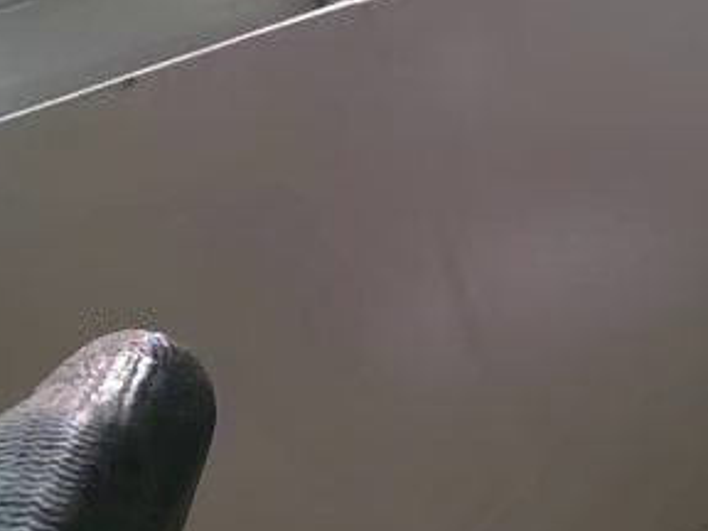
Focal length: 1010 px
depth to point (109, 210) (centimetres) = 29.6
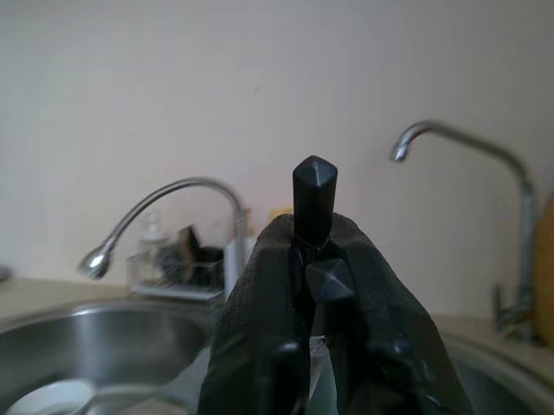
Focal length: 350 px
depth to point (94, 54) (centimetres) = 83.7
